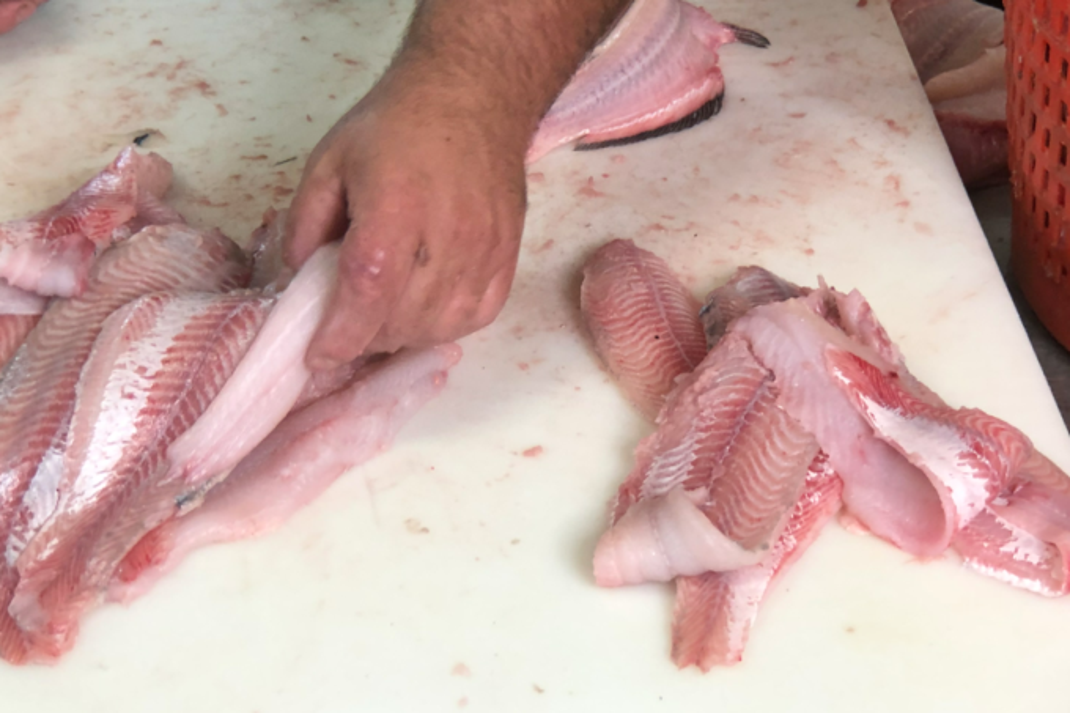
camera-to-raw fish fillet located at (126, 447) distance (inches)	23
gripper opening for the raw fish fillet located at (126, 447) (inches)	2
